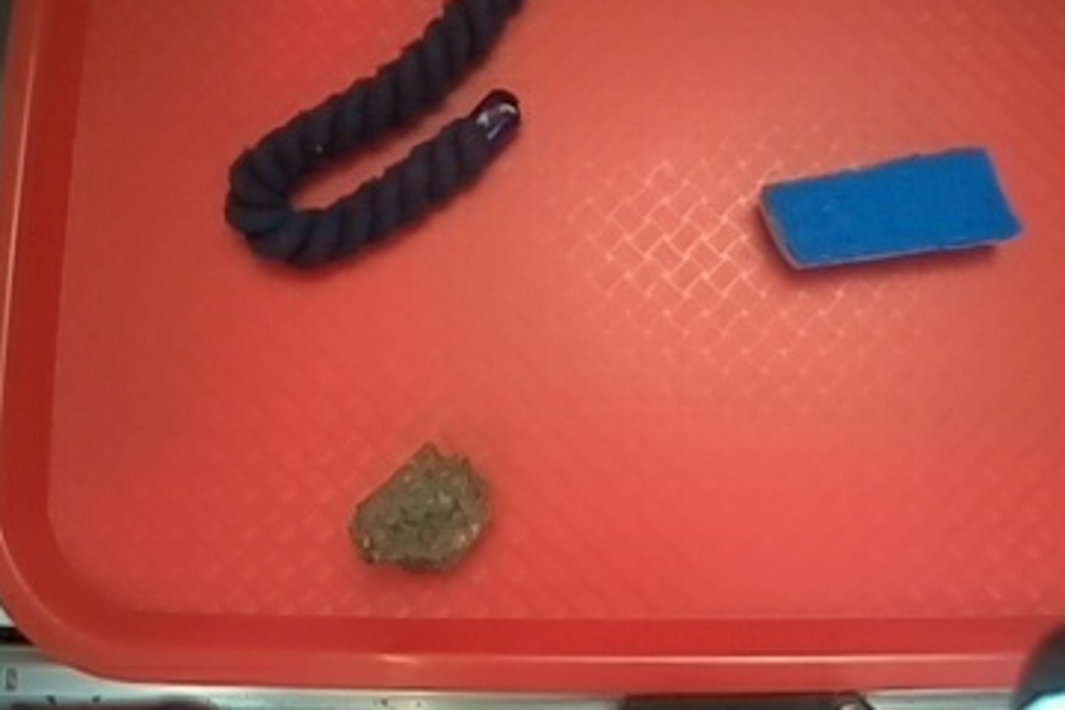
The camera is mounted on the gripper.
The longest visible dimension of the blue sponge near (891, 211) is 2.8 inches.
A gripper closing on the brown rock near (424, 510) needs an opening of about 1.5 inches.
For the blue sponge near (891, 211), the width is 1.1 inches.
